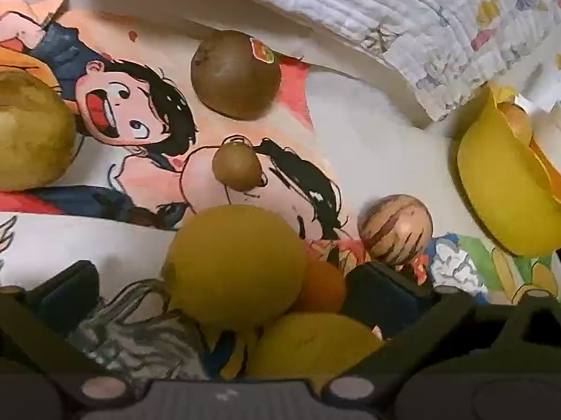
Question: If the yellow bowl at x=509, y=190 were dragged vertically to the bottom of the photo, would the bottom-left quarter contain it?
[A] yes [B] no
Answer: [B] no

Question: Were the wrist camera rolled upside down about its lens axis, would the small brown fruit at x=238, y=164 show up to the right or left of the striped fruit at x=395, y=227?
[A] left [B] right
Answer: [B] right

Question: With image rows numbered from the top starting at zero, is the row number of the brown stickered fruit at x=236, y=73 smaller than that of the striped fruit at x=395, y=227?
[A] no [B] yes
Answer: [B] yes

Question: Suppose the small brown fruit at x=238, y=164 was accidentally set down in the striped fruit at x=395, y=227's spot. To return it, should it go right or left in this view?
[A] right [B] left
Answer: [B] left

